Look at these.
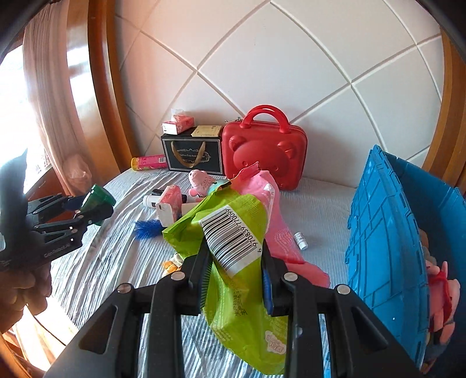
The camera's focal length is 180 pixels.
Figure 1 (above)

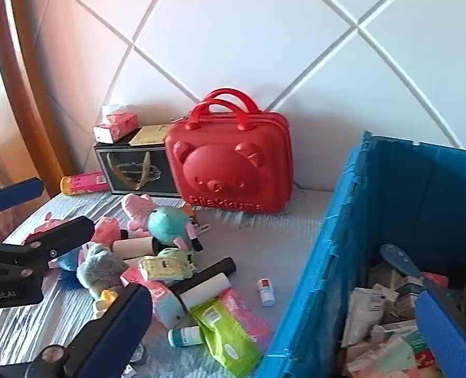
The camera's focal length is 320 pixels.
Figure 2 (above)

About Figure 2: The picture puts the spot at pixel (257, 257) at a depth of 0.698 m.
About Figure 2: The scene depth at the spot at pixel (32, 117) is 1.010 m.
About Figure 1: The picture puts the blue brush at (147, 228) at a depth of 0.538 m.
